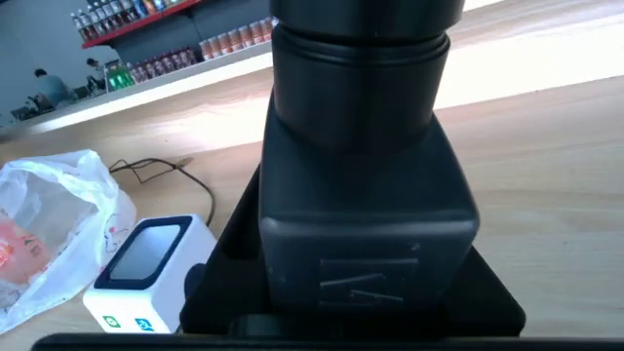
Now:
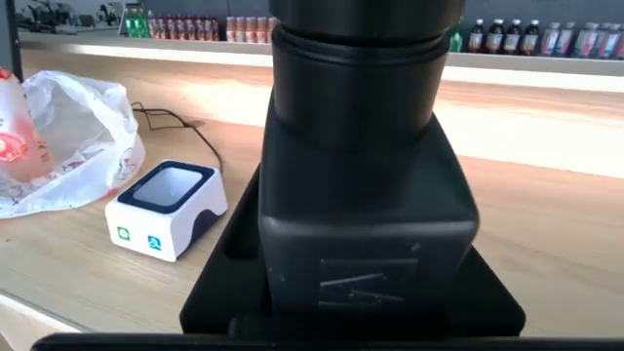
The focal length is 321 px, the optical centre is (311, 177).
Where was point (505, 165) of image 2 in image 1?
[532, 97]
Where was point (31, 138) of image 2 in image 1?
[14, 237]
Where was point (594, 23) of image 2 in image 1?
out of view
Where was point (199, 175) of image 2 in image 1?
[177, 228]
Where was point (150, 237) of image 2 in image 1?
[138, 319]
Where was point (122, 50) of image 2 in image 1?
[83, 113]
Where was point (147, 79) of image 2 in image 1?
[124, 133]
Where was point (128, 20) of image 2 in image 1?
[111, 79]
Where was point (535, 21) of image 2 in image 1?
out of view
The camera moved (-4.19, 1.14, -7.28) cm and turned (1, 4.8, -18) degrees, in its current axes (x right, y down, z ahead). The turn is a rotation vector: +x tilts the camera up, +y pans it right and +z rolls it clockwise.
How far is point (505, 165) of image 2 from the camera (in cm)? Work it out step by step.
In image 1: (532, 97)
Lens distortion: small
Corrected for the turn = (532, 97) rotated by (-1, -4.8, 18) degrees = (506, 171)
Parallax in y = 171 − 165 = 6 px, too small to triangulate
Depth ≈ 54.7 cm
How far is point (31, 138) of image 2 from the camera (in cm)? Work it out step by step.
In image 1: (14, 237)
Lens distortion: small
Corrected for the turn = (14, 237) rotated by (-1, -4.8, 18) degrees = (-46, 140)
Parallax in x = -46 − 31 = -77 px
Pixels from centre = -46 − 311 = -357 px
Depth = (focal length × move right − pixels from centre × move ahead) ÷ parallax = (321 × (-4.19) − (-357) × (-7.28)) ÷ (-77) = (-1344.99 − 2598.96) ÷ (-77) = -3943.95 ÷ (-77) = 51.2 cm
